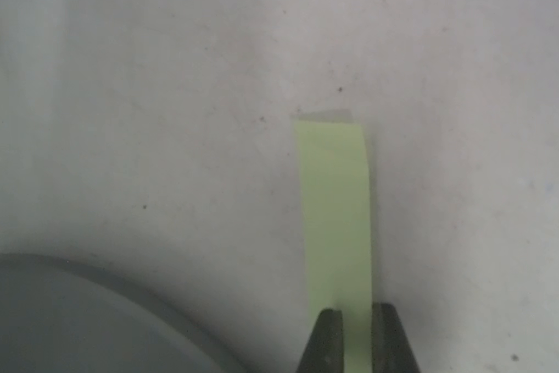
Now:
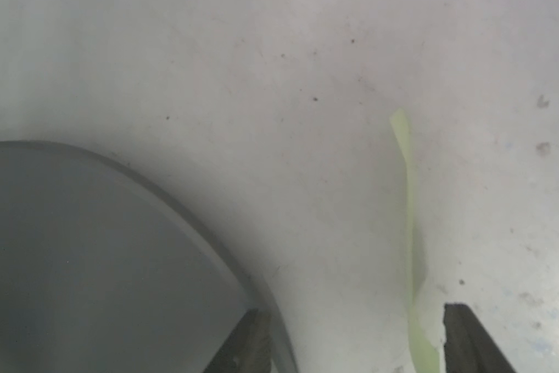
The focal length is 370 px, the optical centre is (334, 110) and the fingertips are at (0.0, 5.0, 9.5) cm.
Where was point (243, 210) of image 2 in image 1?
[242, 301]
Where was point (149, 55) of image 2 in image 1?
[114, 139]
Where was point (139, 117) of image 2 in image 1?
[113, 210]
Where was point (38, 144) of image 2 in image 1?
[5, 259]
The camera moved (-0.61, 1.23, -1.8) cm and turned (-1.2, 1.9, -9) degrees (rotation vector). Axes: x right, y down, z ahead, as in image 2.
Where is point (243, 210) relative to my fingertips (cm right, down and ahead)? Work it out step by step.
Same point in image 1: (242, 301)
Lens distortion: small
With the camera's turn undone = (242, 301) rotated by (1.2, -1.9, 9) degrees = (202, 276)
Disparity in y = 276 - 210 = 66 px
Pixels from centre = 276 - 110 = 166 px
Depth = (focal length × move down - pixels from centre × move ahead) / disparity = (370 × 1.23 - 166 × (-1.8)) / 66 = (455.1 - (-298.8)) / 66 = 753.9 / 66 = 11.4 cm
Right of the camera ≈ -2.8 cm
Down from the camera ≈ 2.9 cm
Offset = (right, down, depth) - fingertips = (-2.8, 2.9, 11.4) - (0.0, 5.0, 9.5) = (-2.8, -2.1, 1.9) cm
Would closing now pinch that exact spot? no
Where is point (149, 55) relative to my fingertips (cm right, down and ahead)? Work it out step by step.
Same point in image 1: (114, 139)
Lens distortion: small
With the camera's turn undone = (114, 139) rotated by (1.2, -1.9, 9) degrees = (96, 95)
Disparity in x = 96 - 149 = -53 px
Pixels from centre = 96 - 334 = -238 px
Depth = (focal length × move right - pixels from centre × move ahead) / disparity = (370 × (-0.61) - (-238) × (-1.8)) / (-53) = (-225.7 - 428.4) / (-53) = -654.1 / (-53) = 12.3 cm
Right of the camera = (x - centre x) × depth / focal length = (149 - 334) × 12.3 / 370 = -6.2 cm
Down from the camera = (y - centre y) × depth / focal length = (55 - 110) × 12.3 / 370 = -1.8 cm
Offset = (right, down, depth) - fingertips = (-6.2, -1.8, 12.3) - (0.0, 5.0, 9.5) = (-6.2, -6.8, 2.8) cm
Would closing now pinch that exact spot? no
